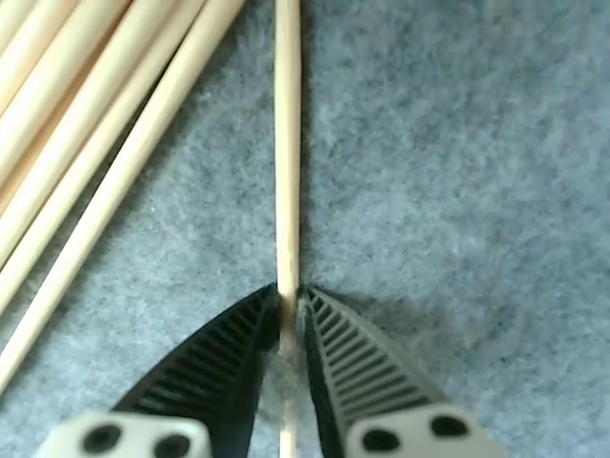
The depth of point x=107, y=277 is 11.9 centimeters.
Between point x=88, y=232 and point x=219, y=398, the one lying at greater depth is point x=88, y=232.
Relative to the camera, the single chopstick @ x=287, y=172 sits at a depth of 10.1 centimeters.
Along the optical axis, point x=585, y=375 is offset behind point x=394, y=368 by 3.3 centimeters.
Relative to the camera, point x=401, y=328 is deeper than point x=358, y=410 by 4.0 centimeters.
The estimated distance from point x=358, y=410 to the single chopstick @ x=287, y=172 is 5.3 centimeters.
